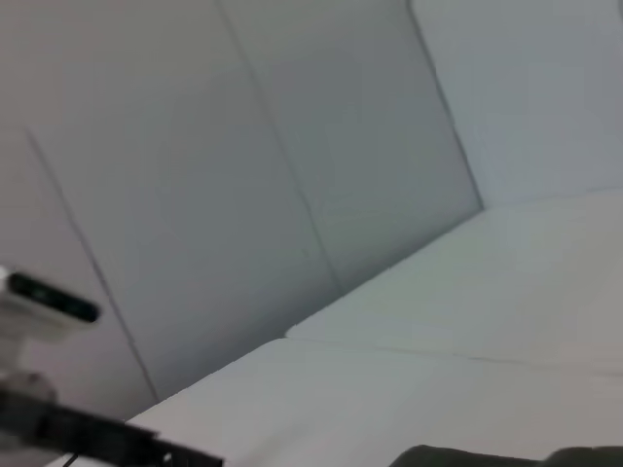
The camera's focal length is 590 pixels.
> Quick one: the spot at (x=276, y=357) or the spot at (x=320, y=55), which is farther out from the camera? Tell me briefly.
the spot at (x=320, y=55)
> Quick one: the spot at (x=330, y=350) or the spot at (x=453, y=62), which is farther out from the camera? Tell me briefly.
the spot at (x=453, y=62)
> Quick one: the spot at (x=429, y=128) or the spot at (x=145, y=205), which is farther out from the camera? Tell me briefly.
the spot at (x=429, y=128)
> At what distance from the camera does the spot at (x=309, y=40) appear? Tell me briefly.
Maybe 45.8 inches.
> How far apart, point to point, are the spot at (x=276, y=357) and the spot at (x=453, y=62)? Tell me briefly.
Estimated: 28.4 inches.
